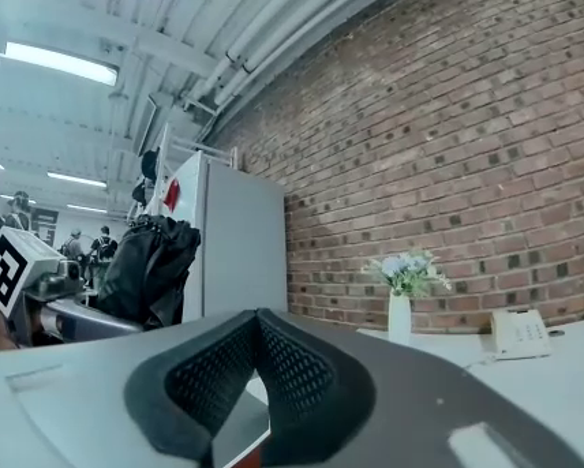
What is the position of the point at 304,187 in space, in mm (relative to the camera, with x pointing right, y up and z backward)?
(78, 265, -1169)

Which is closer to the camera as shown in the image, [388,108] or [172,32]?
[388,108]

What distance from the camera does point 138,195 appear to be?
1.577m

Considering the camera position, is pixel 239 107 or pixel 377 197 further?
pixel 239 107

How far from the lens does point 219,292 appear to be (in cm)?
78.7

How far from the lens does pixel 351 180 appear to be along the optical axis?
972mm

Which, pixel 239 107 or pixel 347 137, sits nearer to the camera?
pixel 347 137

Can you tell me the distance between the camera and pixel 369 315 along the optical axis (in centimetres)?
86.8

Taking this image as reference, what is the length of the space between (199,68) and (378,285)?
2086 millimetres

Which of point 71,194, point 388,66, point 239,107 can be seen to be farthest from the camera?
point 71,194

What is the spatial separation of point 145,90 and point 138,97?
0.531ft

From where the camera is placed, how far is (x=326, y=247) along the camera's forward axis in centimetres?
104.5

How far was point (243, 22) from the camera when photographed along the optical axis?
45.05 inches

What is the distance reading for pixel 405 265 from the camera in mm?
592

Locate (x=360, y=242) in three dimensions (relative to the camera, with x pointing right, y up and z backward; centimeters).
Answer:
(31.0, -3.9, -92.4)

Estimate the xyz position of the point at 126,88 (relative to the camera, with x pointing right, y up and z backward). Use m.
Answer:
(-1.806, 1.616, -1.504)

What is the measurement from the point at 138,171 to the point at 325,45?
4.165 m

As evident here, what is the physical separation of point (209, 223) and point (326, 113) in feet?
2.937

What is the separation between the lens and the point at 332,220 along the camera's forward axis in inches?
40.74

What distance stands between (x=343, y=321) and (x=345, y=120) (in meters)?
1.003

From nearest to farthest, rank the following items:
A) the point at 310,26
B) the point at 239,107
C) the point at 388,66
the point at 388,66, the point at 310,26, the point at 239,107

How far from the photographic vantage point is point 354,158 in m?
0.964

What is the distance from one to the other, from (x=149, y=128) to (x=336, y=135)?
2.224 m
